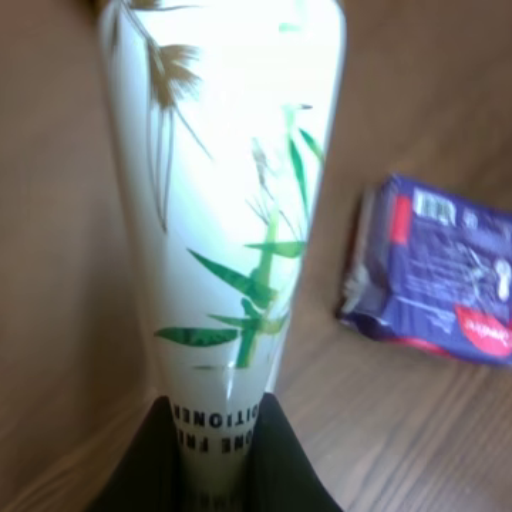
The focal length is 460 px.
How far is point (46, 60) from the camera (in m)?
0.391
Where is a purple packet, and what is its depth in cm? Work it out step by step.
Pixel: (437, 282)
Edge pixels: (427, 350), (461, 198)
Span in pixels = √((461 − 427)² + (350 − 198)²) = 156 px
Physical span ≈ 11.9 cm
Depth = focal length × physical span / span in pixels = 460 × 11.9 / 156 = 35.1 cm
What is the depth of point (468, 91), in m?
0.431
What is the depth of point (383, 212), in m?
0.356
